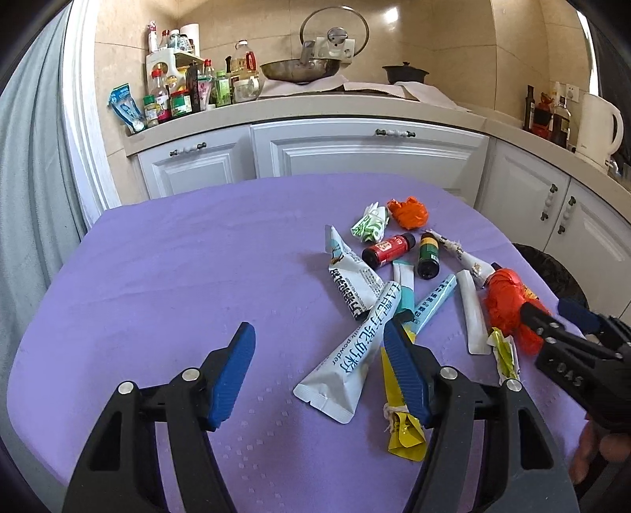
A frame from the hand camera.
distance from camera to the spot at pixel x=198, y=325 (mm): 196
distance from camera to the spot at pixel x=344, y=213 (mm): 345
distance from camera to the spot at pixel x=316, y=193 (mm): 400
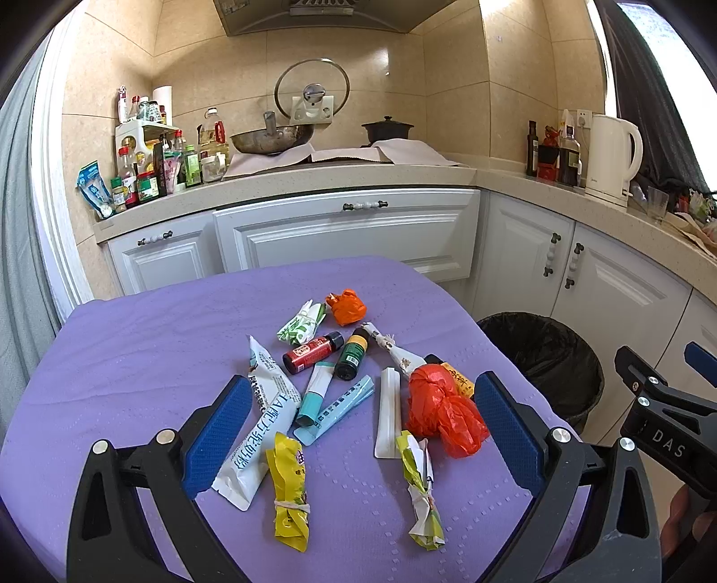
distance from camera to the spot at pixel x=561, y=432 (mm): 62
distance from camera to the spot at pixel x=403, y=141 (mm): 878
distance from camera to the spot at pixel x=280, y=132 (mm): 726
